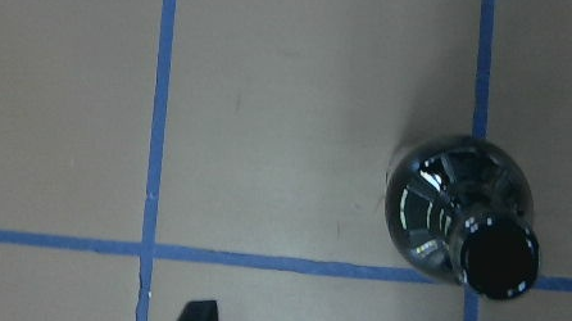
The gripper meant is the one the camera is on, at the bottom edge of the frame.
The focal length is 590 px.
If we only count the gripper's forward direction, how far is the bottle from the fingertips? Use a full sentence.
Along the tool axis, the bottle sits beyond the tool tip by 13.1 cm.
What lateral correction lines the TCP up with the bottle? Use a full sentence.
The left/right displacement of the bottle relative to the tool tip is 4.1 cm right.
